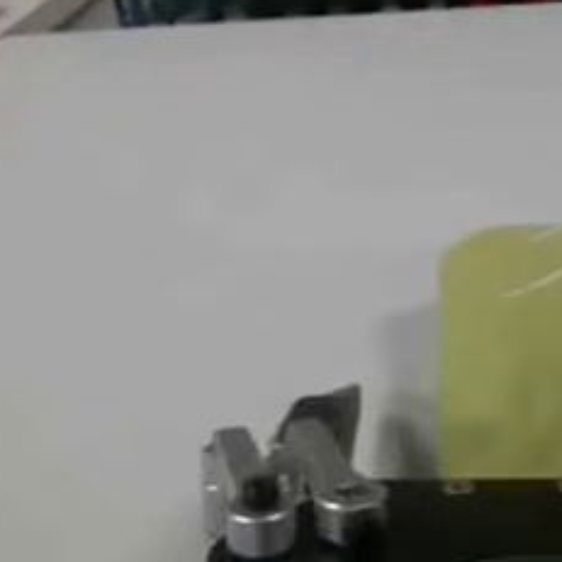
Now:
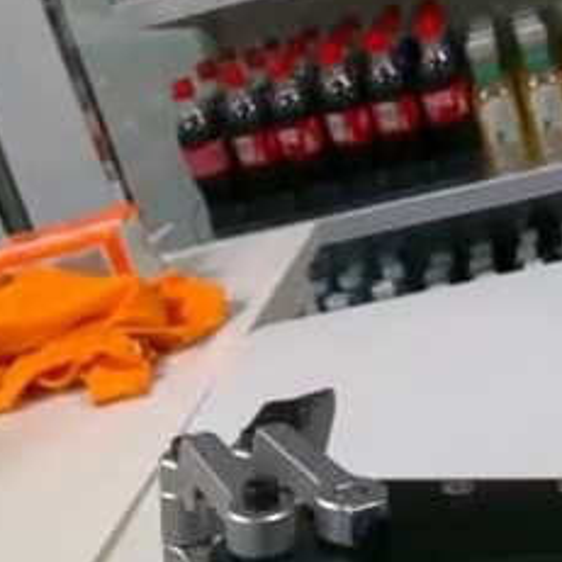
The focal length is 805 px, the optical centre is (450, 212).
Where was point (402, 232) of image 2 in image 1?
out of view
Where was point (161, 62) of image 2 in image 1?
out of view
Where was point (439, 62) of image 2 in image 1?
out of view
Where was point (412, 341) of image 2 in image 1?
[164, 73]
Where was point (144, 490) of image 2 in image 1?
out of view
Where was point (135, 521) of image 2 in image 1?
out of view
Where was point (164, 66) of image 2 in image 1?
out of view
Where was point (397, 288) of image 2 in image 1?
hidden
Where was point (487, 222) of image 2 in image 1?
out of view
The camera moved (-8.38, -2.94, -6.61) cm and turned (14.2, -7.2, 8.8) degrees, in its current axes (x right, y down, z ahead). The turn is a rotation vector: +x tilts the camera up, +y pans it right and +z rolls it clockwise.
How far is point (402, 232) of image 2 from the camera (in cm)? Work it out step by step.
Same point in image 1: out of view, so can't triangulate
Depth ≈ 134.3 cm
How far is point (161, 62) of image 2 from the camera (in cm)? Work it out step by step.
Same point in image 1: out of view, so can't triangulate
Depth ≈ 127.4 cm
